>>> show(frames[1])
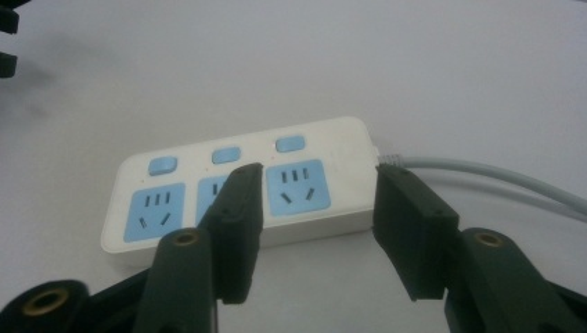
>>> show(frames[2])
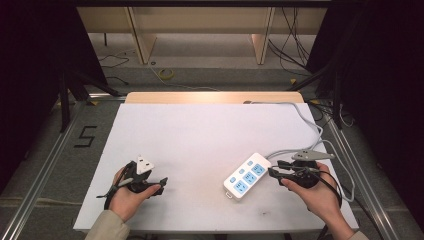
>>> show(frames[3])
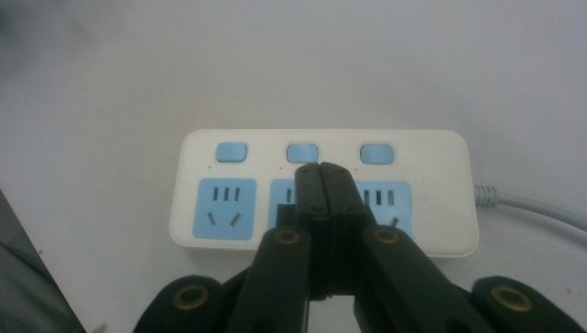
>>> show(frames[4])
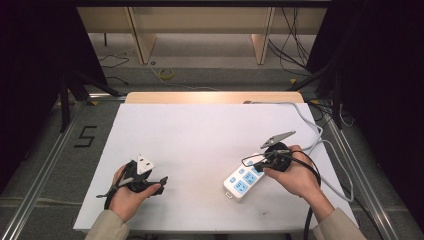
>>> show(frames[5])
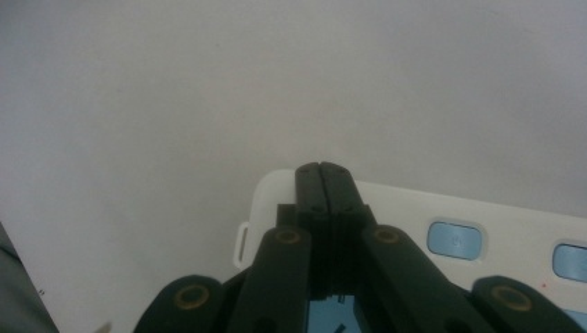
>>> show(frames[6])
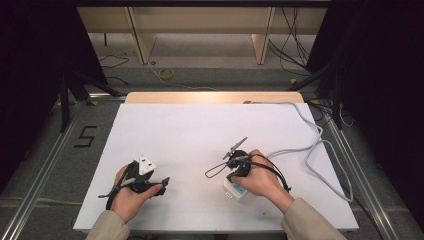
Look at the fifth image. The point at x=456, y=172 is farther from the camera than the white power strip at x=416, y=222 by 2.9 cm.
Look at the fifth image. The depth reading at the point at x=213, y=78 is 15.1 cm.
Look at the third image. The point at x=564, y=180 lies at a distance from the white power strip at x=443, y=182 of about 9.0 cm.
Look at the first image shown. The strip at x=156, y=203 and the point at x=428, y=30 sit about 28.5 cm from each other.
